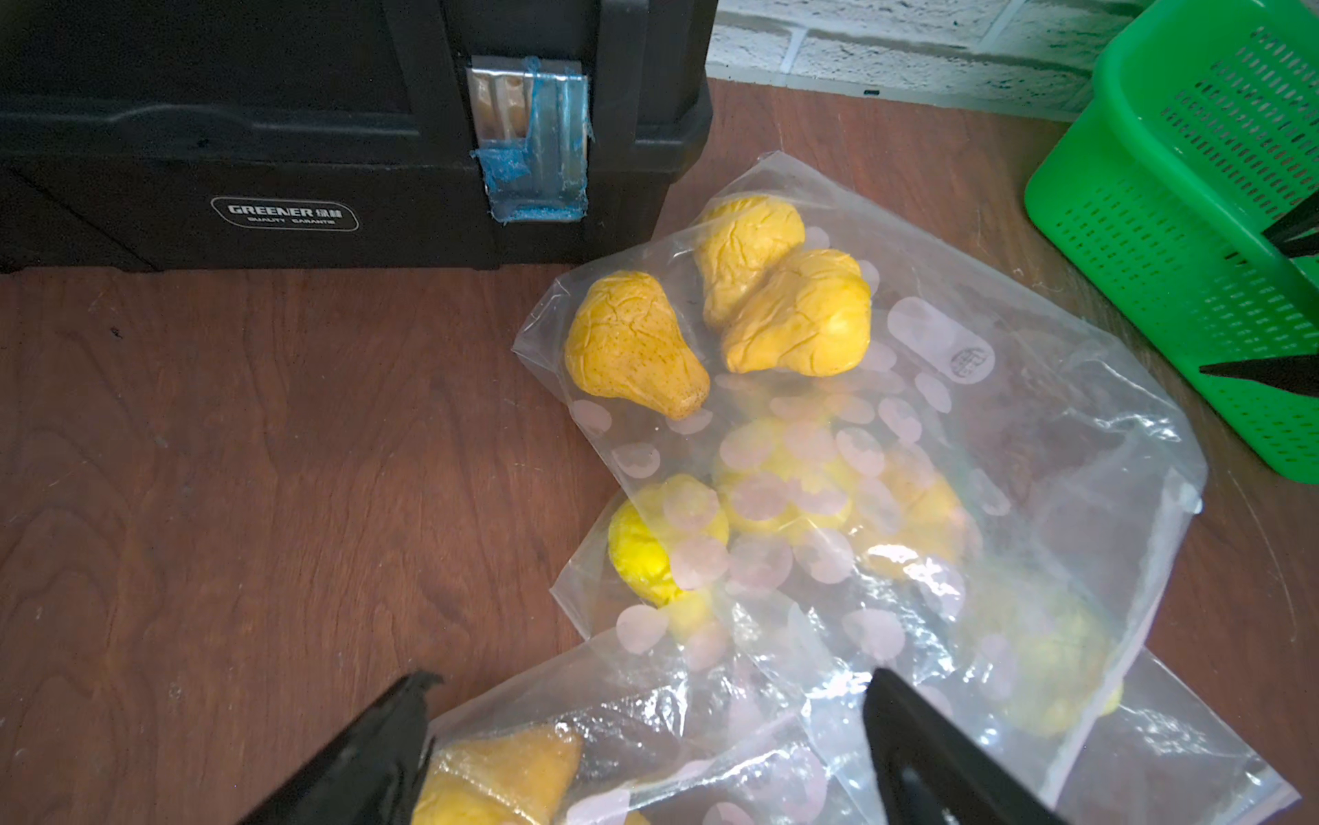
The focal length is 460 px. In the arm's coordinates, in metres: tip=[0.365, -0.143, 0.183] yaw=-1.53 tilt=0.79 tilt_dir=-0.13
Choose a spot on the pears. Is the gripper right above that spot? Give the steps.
Pears: at (633, 342)
Where the gripper would land: (600, 625)
Offset right in the picture ≈ 0.011 m
Offset up in the picture ≈ 0.130 m
Picture right, in the arm's axes = (cos(yaw), sin(yaw)) = (cos(-1.53), sin(-1.53)) = (0.041, -0.999)
Picture up, in the arm's axes = (-sin(yaw), cos(yaw)) = (0.999, 0.041)
Move = offset right × picture right + offset up × picture up = 0.011 × (0.041, -0.999) + 0.130 × (0.999, 0.041) = (0.130, -0.006) m
Goal = tip + move = (0.365, -0.143) + (0.130, -0.006) = (0.495, -0.149) m
Length of the move = √(0.130² + (-0.006)²) = 0.130 m
Lined up (within 0.02 m)? 0.130 ≥ 0.02, so no
